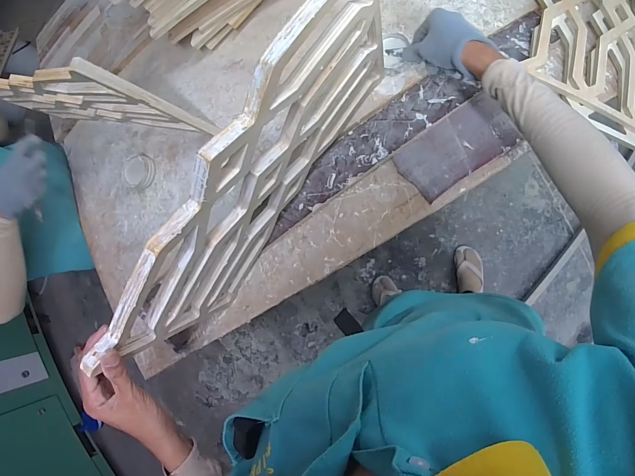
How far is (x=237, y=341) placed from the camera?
1.55 m

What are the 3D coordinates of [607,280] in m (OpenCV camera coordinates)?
(0.215, 0.033, 0.214)

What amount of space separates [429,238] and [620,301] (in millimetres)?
1157

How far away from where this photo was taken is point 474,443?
168 mm

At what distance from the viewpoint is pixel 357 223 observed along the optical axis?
536mm

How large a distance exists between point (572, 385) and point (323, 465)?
15.0 centimetres

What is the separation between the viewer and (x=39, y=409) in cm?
138.7

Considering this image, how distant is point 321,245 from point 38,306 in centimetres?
243.9

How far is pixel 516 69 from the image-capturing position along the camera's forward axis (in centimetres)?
30.9

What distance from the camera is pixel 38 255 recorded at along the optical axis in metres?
0.63

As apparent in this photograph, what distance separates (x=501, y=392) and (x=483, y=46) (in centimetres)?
34.4

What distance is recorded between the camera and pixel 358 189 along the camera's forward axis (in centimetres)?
54.6

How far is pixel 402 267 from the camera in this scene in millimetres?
1353

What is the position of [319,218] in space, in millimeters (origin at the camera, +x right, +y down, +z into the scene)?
(4, -30, 560)

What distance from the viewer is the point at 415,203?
1.676 feet

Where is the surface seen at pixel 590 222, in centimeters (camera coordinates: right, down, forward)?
(25.3, -1.4, 27.9)
